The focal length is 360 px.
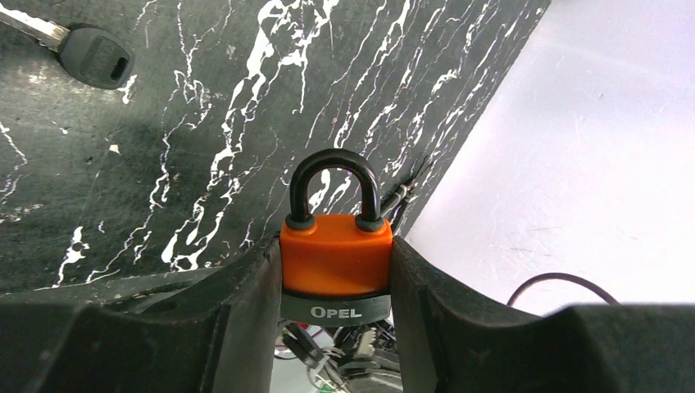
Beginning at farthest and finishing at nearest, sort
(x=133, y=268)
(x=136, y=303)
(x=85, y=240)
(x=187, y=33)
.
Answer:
(x=136, y=303) → (x=133, y=268) → (x=85, y=240) → (x=187, y=33)

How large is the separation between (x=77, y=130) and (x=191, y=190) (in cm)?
8.3

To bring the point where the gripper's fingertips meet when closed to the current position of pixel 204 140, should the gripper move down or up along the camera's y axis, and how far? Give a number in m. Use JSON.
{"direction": "up", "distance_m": 0.057}

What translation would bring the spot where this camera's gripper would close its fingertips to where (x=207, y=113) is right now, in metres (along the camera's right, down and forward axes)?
(-0.083, -0.073, 0.076)

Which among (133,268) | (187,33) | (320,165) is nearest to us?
(320,165)

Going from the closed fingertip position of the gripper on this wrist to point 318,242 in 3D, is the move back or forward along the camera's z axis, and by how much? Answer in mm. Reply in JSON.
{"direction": "back", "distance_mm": 21}

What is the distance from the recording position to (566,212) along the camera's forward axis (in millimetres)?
602

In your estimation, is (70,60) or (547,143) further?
(547,143)

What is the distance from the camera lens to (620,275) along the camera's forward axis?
21.98 inches

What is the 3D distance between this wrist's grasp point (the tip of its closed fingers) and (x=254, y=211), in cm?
18.2

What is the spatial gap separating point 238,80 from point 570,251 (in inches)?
23.96

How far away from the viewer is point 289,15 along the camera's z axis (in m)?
0.23

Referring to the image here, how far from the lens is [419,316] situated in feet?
0.28

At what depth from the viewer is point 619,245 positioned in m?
0.56

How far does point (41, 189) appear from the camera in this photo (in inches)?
6.97

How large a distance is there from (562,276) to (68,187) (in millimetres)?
683

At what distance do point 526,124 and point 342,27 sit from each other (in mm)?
503

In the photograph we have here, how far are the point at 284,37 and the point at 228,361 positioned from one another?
21.8 centimetres

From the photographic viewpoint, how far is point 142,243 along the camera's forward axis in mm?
242

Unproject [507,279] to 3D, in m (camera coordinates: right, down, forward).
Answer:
(0.306, 0.146, 0.647)

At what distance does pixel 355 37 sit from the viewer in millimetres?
289

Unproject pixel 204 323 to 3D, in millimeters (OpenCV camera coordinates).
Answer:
(-23, 21, 60)

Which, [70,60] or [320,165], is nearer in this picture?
[320,165]

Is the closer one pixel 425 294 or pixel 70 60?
pixel 425 294

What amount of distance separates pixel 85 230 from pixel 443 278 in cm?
21.0

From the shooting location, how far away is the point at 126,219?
8.77 inches

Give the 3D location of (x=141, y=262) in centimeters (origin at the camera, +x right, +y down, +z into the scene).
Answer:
(-14.2, 4.5, 25.1)
